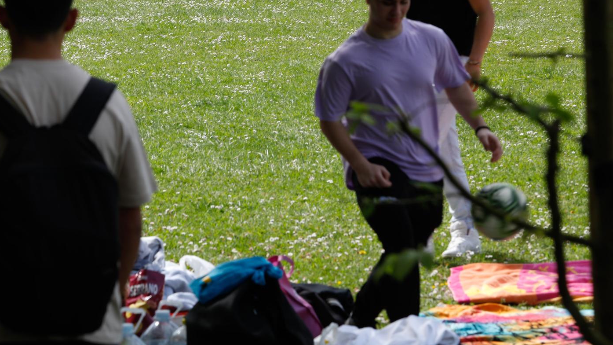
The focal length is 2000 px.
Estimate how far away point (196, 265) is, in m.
10.078
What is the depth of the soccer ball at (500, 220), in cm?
893.0
